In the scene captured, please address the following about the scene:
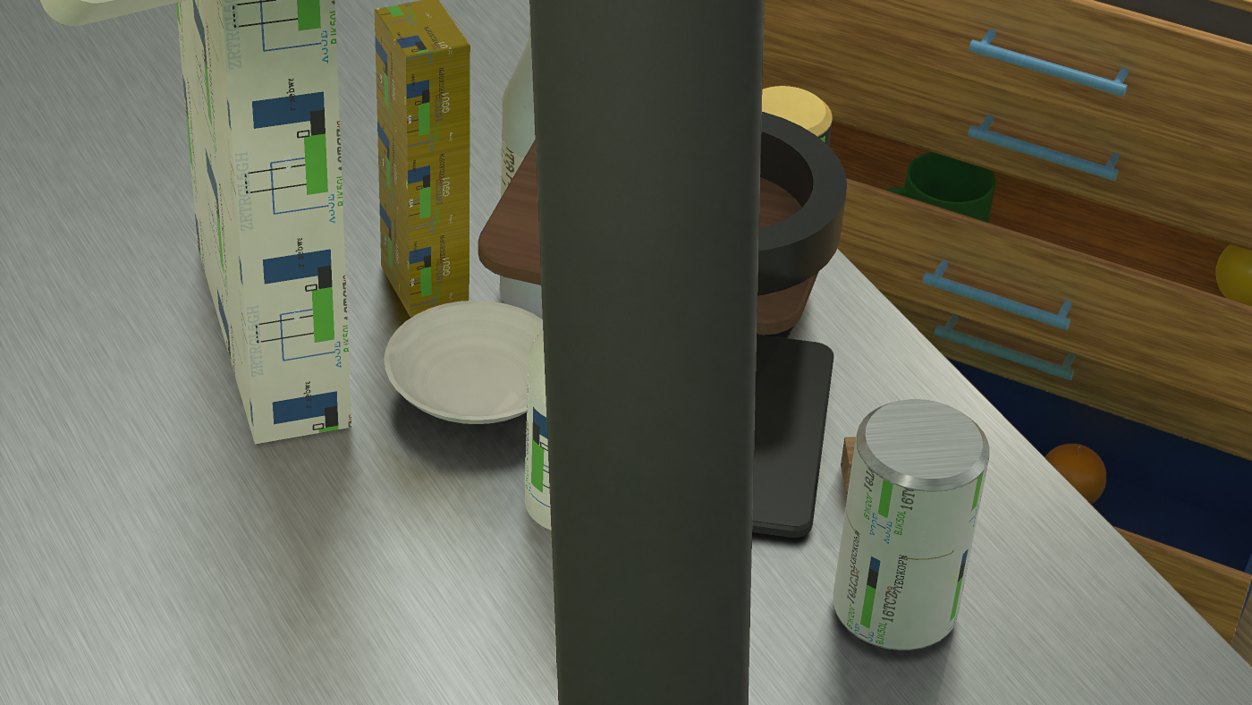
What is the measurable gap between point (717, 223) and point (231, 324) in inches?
27.36

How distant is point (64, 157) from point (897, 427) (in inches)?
24.46

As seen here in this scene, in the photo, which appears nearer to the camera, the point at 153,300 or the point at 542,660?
the point at 542,660

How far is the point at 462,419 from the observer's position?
1.320 metres

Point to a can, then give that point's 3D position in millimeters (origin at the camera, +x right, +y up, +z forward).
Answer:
(909, 523), at (139, -84, 1170)

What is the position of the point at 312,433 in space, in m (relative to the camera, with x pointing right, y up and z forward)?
(-0.175, -0.045, 1.337)

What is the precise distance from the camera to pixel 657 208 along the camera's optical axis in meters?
0.686

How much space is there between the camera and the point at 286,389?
1310 mm

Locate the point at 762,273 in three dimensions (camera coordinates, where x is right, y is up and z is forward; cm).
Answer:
(5.6, 3.3, 98.5)

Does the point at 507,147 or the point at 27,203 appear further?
the point at 27,203

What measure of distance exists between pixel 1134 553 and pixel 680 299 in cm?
65.7

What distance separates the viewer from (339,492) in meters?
1.304

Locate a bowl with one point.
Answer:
(464,360)

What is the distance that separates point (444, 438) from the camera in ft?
4.397

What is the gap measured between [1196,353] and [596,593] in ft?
5.234

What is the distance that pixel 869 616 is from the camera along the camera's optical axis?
122.0 centimetres

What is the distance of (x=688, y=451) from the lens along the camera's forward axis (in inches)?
29.14

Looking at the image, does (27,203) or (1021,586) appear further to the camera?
(27,203)

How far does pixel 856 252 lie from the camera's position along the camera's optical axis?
2387 mm
